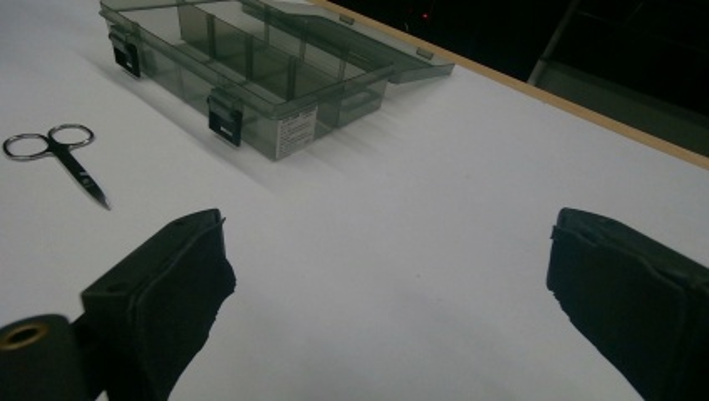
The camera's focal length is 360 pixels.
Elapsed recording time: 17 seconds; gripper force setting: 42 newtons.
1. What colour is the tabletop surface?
The tabletop surface is white.
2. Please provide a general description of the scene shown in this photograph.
The photograph shows a tabletop holding a translucent compartment box with its lid open and a small pair of metal scissors. Two dark gripper fingers extend into the view from the lower left and lower right. The area beyond the table's edge is dark.
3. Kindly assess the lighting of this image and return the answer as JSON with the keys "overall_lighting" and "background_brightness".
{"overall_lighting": "dim", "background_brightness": "dark"}
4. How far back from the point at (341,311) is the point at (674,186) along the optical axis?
0.154 m
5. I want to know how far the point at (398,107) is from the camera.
0.323 m
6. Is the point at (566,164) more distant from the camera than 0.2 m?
Yes
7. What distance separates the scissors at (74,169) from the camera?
0.196 m
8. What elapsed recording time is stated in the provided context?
The stated elapsed recording time is 17 seconds.
